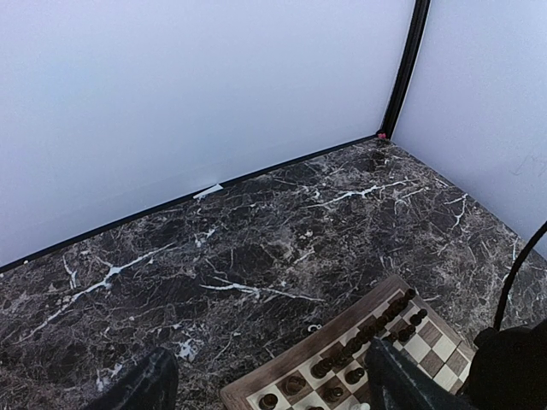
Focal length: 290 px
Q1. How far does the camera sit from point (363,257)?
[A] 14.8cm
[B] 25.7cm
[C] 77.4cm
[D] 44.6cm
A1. [D] 44.6cm

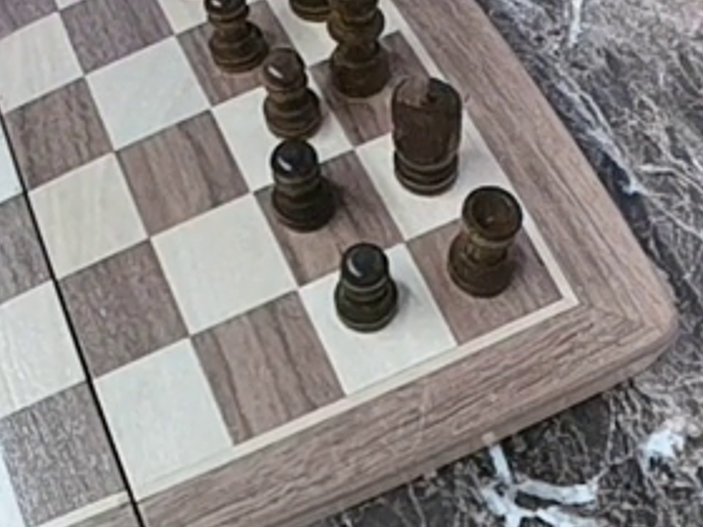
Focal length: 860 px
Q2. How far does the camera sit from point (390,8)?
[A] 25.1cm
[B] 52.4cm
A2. [A] 25.1cm

